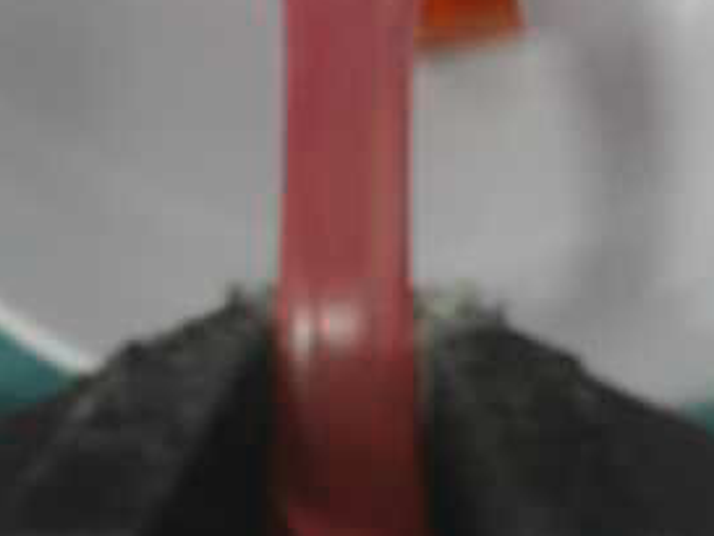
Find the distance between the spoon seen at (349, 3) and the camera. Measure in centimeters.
16.1 cm.

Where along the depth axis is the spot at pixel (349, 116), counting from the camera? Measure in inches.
6.2 in.

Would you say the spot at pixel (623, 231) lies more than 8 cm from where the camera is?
Yes.

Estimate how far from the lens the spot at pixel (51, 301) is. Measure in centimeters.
17.8 cm.

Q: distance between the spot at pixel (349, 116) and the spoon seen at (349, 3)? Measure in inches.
0.4 in.

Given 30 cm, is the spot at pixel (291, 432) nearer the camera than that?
Yes.

